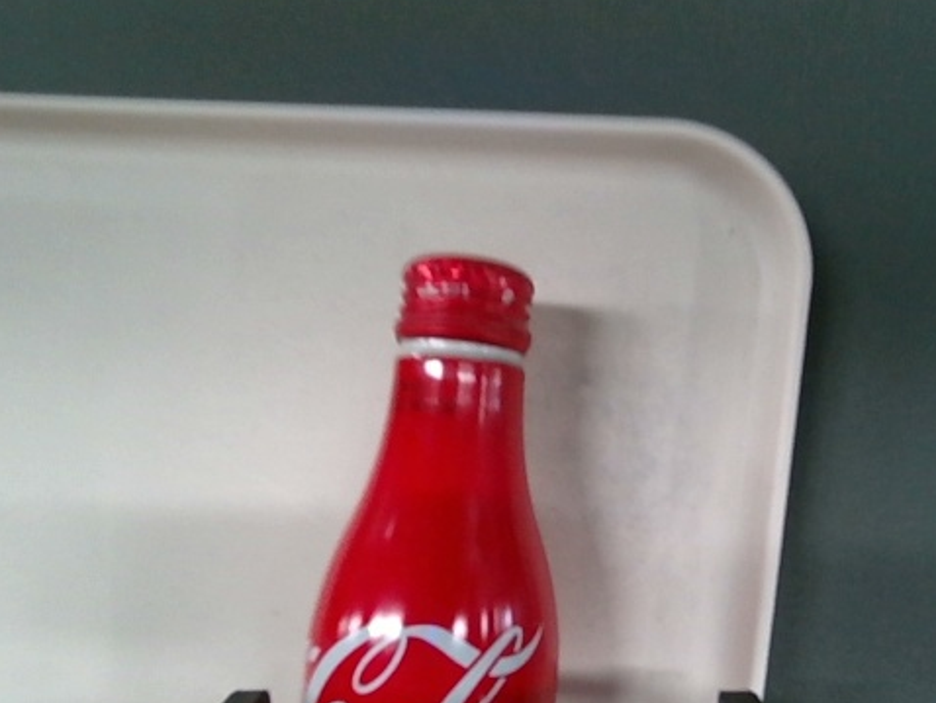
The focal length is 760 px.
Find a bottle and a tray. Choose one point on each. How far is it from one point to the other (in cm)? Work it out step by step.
Bottle: pixel (435, 645), depth ≈ 14.0 cm
Tray: pixel (165, 523), depth ≈ 21.4 cm
Gap in the image plane ≈ 8.8 cm
Depth gap = 21.4 − 14.0 = 7.4 cm
Distance = √(gap in the image plane² + depth gap²) = √(8.8² + 7.4²) = 11.5 cm
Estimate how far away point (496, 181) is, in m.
0.208
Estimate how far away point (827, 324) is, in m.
0.194
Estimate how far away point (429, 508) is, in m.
0.150
